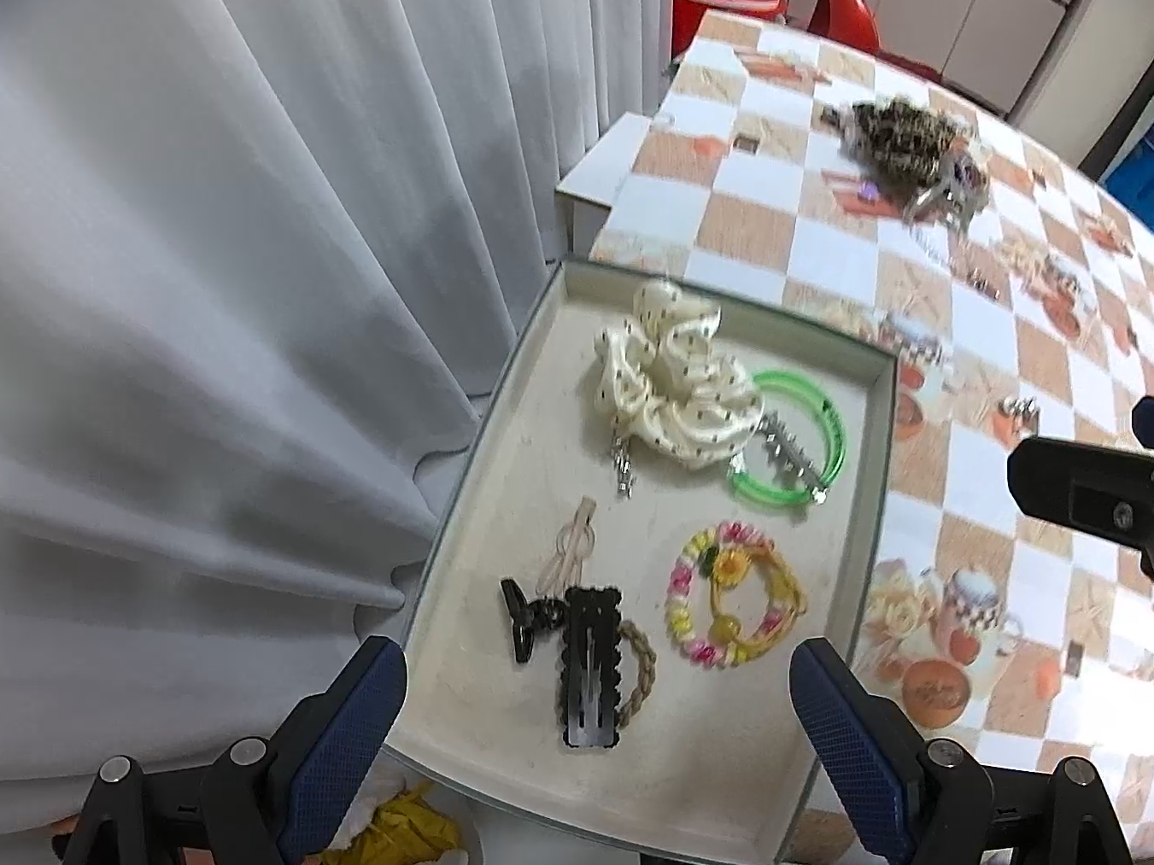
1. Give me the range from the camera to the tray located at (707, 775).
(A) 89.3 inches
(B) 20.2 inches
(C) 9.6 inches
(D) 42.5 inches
C
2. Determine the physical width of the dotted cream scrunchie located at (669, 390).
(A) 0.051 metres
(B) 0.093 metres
B
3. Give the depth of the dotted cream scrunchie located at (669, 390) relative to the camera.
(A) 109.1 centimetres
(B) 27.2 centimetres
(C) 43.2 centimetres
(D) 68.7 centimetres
B
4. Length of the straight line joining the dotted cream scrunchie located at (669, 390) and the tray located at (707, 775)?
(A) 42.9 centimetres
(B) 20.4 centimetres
B
